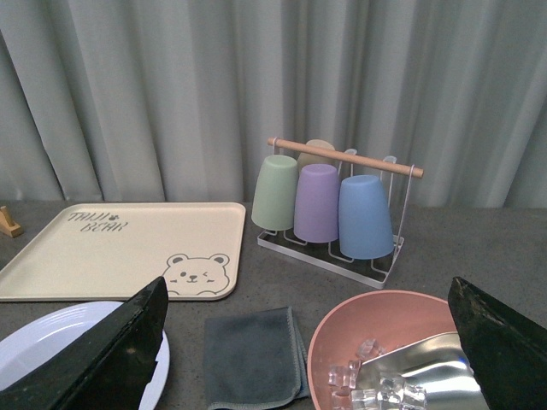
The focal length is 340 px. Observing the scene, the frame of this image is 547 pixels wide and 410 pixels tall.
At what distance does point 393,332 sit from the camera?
383 millimetres

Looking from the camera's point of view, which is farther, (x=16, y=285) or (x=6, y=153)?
(x=6, y=153)

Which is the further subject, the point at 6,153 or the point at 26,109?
the point at 6,153

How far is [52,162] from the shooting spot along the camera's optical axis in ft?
2.365

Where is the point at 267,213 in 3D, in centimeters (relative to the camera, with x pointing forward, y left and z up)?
(54.9, 1.0, -0.7)

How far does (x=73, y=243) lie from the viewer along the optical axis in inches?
24.68

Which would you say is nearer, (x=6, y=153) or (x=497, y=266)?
(x=497, y=266)

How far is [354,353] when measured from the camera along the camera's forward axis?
14.90 inches

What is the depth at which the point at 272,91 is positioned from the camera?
0.642 m

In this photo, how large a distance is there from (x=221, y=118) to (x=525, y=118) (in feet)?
1.882

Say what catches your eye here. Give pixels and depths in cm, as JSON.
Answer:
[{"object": "dark cloth", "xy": [255, 354], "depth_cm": 41.0}, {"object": "pink bowl", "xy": [376, 342], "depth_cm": 38.1}]

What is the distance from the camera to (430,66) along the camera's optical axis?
0.638 m

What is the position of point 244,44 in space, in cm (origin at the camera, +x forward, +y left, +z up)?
(62.0, 5.3, 30.2)

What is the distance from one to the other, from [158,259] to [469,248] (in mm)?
546

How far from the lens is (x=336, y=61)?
24.21 inches

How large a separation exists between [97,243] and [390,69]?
626mm

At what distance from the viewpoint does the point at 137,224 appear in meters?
0.675

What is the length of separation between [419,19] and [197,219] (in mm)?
542
